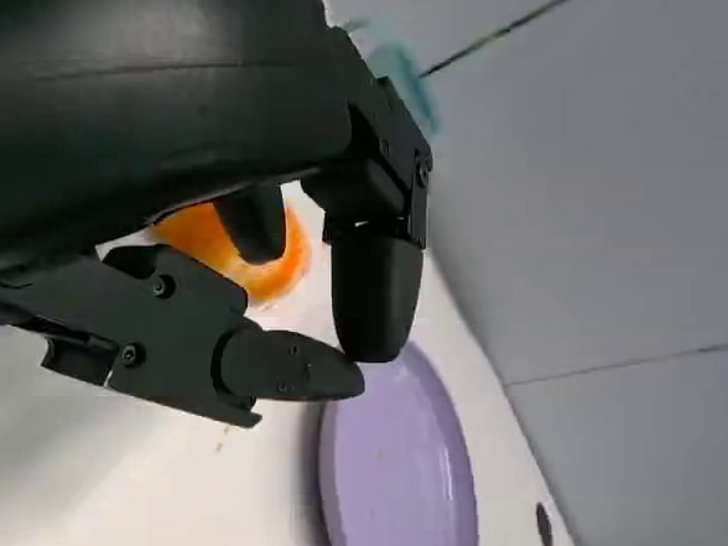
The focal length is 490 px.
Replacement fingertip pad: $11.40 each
[request] Tell me: the point at x=498, y=337 or the plate seen at x=401, y=477, which is nearer the camera?
[reply] The plate seen at x=401, y=477.
[request] the depth at the point at x=570, y=67 (m)? Roughly is fine.
[reply] Around 0.43m.
[request] Depth-wise, which is further back, the point at x=207, y=448 or the point at x=377, y=393?
[reply] The point at x=377, y=393.
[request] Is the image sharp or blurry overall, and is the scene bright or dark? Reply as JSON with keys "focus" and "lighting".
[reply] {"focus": "blurry", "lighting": "bright"}
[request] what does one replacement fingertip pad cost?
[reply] $11.40
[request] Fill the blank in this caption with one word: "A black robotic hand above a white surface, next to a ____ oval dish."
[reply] purple
[request] Please tell me the depth of the point at x=585, y=230 as seen from the camera. I need it in m. Roughly is fine.
[reply] Around 0.48m.
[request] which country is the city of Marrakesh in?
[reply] Morocco
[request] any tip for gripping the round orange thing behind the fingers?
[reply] grip gently, don't squeeze hard
